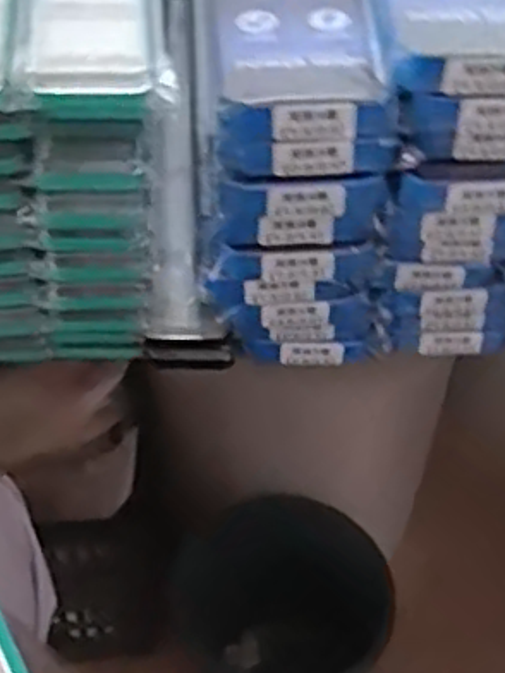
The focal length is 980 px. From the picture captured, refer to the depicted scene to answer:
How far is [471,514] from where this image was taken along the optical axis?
4.935 ft

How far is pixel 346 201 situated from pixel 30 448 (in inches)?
27.10

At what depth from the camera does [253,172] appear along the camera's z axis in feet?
1.660

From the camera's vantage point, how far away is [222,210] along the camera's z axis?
1.733 ft

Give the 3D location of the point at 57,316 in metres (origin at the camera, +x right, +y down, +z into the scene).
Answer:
(-0.115, -0.012, 0.579)

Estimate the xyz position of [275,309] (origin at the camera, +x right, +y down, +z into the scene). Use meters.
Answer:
(0.014, -0.016, 0.581)

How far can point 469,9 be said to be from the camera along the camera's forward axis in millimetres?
500

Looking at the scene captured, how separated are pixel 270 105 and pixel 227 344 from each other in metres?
0.181

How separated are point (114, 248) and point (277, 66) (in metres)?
0.136

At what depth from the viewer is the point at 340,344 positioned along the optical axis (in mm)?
621

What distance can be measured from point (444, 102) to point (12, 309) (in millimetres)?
271

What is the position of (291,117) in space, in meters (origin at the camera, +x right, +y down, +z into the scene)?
(0.019, -0.108, 0.482)

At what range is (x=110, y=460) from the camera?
1065 millimetres

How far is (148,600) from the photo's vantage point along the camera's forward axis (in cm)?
112.5

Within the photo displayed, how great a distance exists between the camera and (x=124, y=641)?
114.0cm

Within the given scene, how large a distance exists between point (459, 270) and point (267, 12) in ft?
0.599

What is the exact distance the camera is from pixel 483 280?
23.19 inches

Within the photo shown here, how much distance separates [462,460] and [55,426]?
69.7 cm
